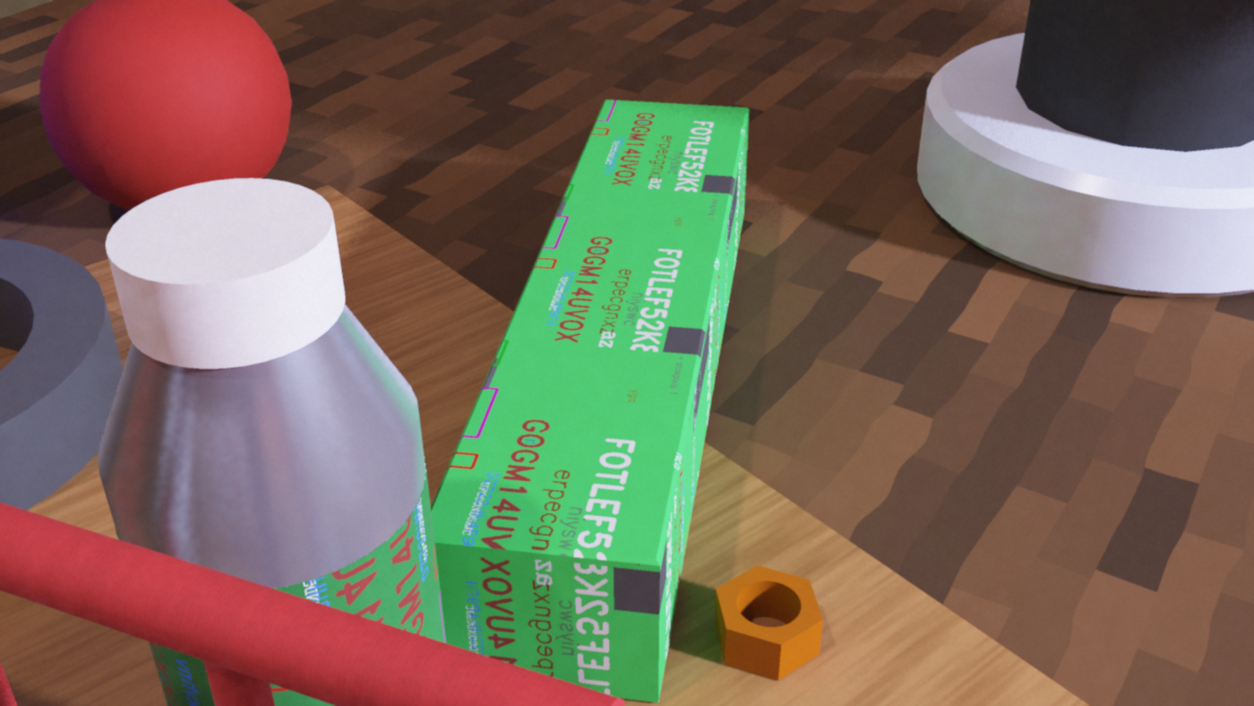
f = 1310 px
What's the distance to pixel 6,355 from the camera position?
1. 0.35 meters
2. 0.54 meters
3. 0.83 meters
1
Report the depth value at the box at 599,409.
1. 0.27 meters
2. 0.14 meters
1
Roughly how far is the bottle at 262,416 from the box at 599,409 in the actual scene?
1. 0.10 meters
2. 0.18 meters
1
